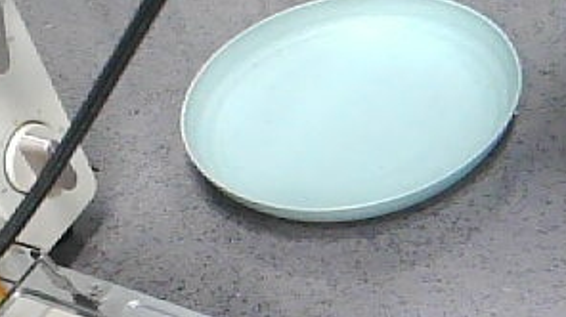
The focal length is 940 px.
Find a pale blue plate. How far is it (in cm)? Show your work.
Pixel: (350, 107)
Edge pixels: (191, 155), (517, 57)
Size in pixels = √((517 - 191)² + (155 - 57)²) = 340 px
Real size ≈ 19.4 cm
Distance = focal length · real size / size in pixels = 940 · 19.4 / 340 = 53.6 cm
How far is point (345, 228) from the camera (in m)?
0.509
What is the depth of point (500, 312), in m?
0.453
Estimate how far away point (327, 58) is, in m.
0.604
